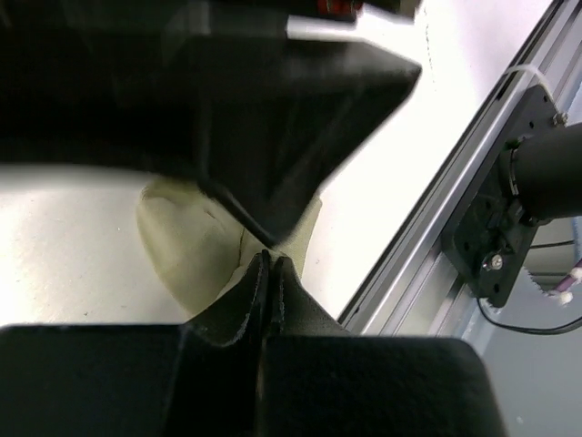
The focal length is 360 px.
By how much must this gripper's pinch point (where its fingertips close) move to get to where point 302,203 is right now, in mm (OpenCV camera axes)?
(10, -24, -28)

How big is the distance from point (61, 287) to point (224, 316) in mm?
82

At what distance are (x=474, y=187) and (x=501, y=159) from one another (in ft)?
0.114

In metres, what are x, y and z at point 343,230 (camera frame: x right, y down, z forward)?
(0.029, 0.005, 0.196)

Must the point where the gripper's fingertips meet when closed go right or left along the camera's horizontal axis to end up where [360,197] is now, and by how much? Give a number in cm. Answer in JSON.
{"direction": "right", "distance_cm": 4.7}

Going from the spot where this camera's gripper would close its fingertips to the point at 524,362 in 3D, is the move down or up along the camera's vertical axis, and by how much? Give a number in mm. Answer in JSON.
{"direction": "down", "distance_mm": 84}

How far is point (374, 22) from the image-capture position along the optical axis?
0.229 m

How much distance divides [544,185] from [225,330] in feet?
0.823

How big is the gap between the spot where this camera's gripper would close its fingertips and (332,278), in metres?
0.050

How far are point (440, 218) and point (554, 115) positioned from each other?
0.595 ft

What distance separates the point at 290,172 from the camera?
108mm

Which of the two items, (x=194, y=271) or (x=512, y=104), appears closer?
(x=194, y=271)

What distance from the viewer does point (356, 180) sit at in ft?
0.671

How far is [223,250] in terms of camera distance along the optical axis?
151 mm

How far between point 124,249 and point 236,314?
0.256ft

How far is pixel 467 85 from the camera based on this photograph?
0.273 meters

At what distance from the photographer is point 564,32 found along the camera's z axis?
1.197 feet

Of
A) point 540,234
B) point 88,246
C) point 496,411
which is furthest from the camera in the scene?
point 540,234

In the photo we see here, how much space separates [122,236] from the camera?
0.142 meters

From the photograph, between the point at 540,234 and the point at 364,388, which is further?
the point at 540,234

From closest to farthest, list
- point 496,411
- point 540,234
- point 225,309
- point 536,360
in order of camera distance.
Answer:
point 496,411 → point 225,309 → point 536,360 → point 540,234

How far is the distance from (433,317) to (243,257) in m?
0.134

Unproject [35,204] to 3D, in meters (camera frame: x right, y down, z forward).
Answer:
(-0.093, -0.006, 0.129)

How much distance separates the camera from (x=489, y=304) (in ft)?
0.780

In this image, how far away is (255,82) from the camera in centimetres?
6.2

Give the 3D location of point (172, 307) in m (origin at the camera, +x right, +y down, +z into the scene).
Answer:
(-0.049, 0.036, 0.147)

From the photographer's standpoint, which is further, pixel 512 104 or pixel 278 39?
pixel 512 104
